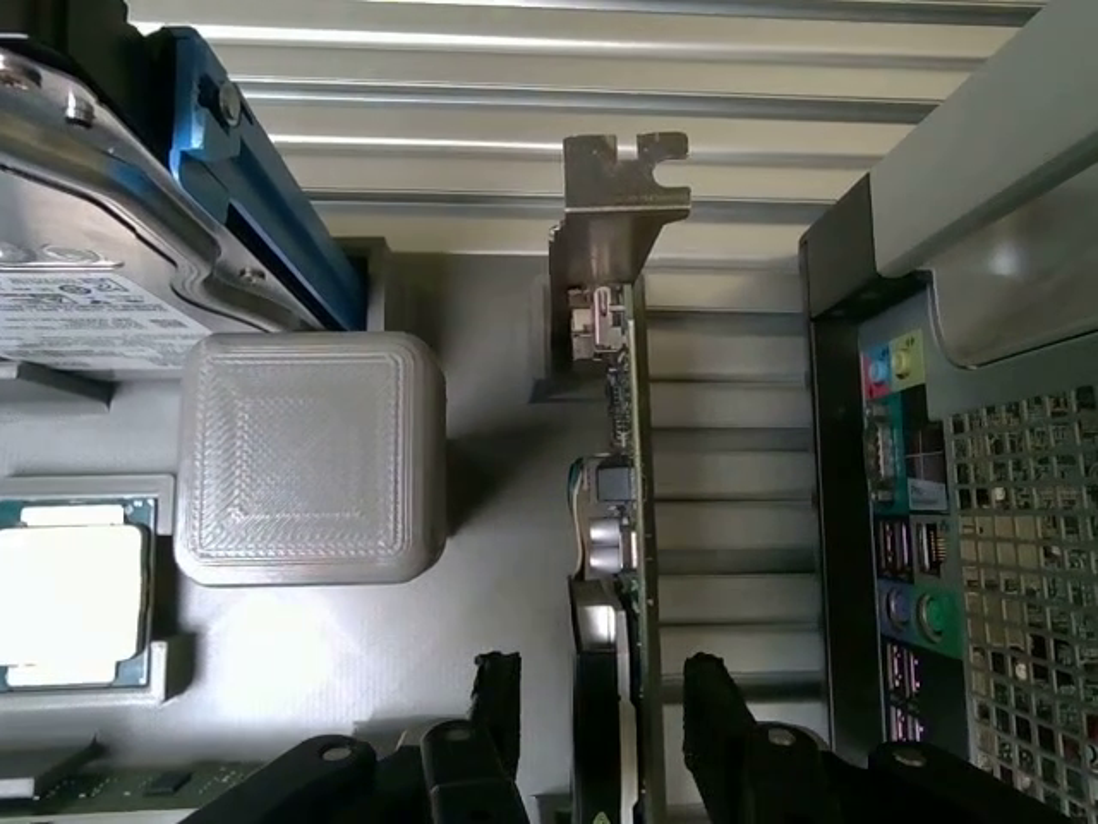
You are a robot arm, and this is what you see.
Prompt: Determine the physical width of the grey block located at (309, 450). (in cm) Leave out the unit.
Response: 2.9

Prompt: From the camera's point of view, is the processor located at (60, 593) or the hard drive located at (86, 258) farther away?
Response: processor

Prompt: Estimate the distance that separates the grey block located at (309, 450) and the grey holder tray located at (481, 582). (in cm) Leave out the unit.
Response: 14.5

